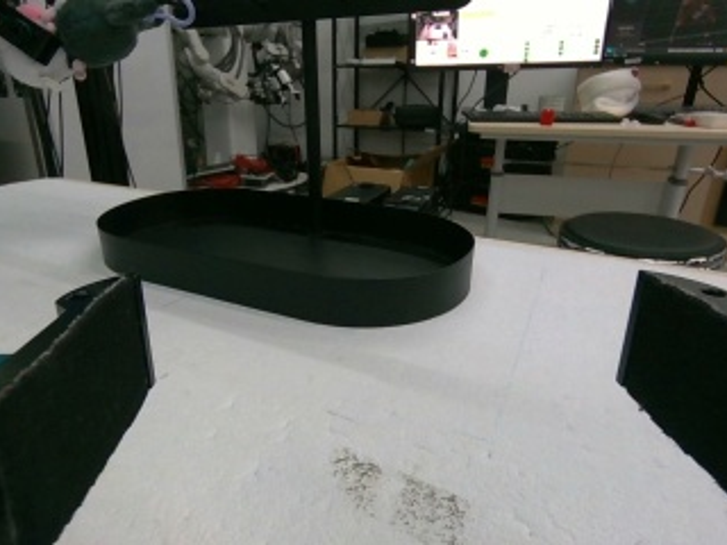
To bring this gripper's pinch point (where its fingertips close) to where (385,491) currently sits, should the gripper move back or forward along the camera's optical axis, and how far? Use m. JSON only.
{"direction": "forward", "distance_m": 0.060}

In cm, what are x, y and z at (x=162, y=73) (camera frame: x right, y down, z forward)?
(-99.8, -98.7, 237.4)

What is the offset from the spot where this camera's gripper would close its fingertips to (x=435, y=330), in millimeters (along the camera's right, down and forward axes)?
(38, 24, 168)

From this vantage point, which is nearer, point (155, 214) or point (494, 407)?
point (494, 407)

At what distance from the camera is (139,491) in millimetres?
167

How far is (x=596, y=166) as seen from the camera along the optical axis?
2.246 meters

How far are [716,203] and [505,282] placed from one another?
7.274 ft

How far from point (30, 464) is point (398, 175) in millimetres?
2484

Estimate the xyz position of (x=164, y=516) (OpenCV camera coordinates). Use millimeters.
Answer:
(-66, 81, 158)

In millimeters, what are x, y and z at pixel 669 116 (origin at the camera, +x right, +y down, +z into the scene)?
(876, -448, 1470)

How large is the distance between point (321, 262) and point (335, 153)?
2.970 meters

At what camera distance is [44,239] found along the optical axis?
415 millimetres

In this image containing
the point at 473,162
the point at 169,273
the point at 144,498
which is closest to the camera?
the point at 144,498

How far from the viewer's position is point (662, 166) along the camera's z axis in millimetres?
2116

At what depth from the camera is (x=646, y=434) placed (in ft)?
0.668

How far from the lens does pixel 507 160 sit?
2521mm

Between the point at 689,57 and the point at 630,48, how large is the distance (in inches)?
6.32

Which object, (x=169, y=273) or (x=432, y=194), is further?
(x=432, y=194)

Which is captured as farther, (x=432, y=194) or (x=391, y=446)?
(x=432, y=194)

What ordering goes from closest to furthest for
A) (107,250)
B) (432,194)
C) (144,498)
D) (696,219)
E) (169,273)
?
1. (144,498)
2. (169,273)
3. (107,250)
4. (432,194)
5. (696,219)

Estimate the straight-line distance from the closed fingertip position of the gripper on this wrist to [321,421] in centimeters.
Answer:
10.9

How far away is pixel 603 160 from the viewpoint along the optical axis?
2225 mm

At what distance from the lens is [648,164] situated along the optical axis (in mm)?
2138

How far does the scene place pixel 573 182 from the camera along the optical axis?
5.787ft

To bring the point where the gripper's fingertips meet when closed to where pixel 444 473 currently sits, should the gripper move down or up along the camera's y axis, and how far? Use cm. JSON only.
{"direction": "down", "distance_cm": 6.5}

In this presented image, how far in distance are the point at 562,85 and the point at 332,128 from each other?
1.352 m

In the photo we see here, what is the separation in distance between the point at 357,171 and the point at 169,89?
1.046 metres
